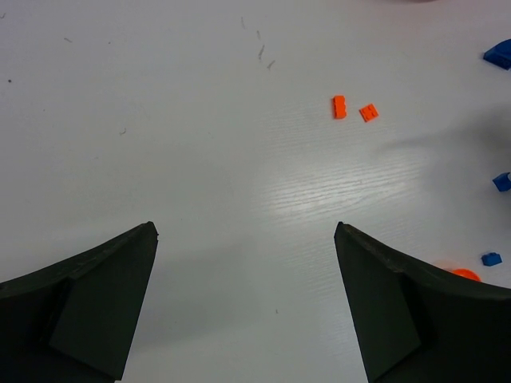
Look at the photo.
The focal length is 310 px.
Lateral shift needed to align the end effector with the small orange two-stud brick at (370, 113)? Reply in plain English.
The left/right displacement of the small orange two-stud brick at (370, 113) relative to the tool tip is 0.13m right.
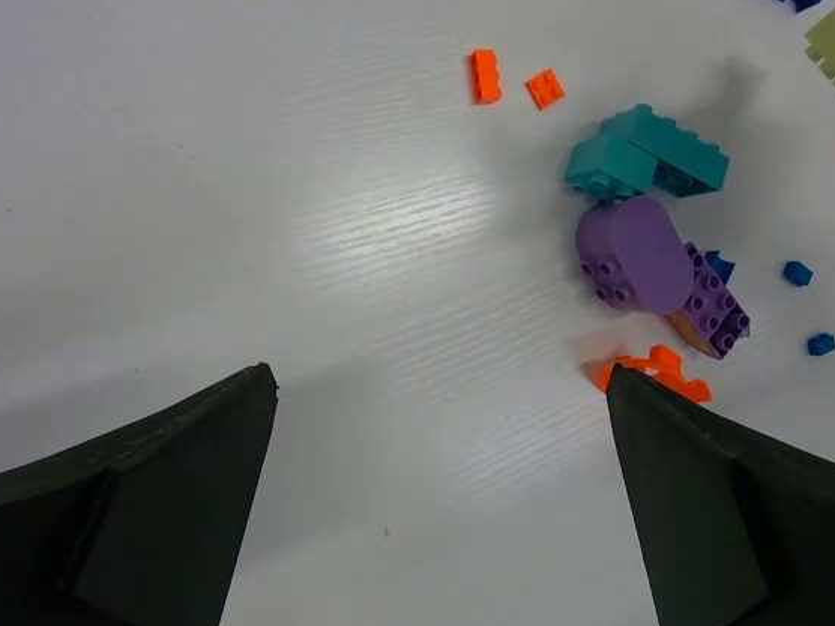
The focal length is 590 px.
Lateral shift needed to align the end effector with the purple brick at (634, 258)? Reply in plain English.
The left/right displacement of the purple brick at (634, 258) relative to the tool tip is 0.09m right.
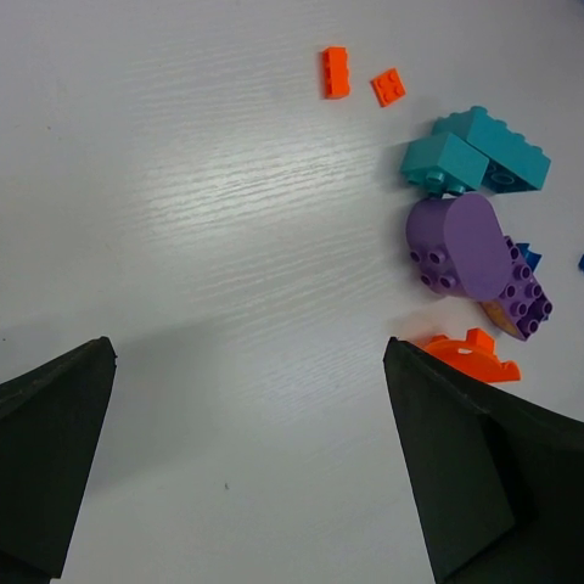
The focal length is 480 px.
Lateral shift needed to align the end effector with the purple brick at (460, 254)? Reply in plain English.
The left/right displacement of the purple brick at (460, 254) relative to the tool tip is 0.11m right.
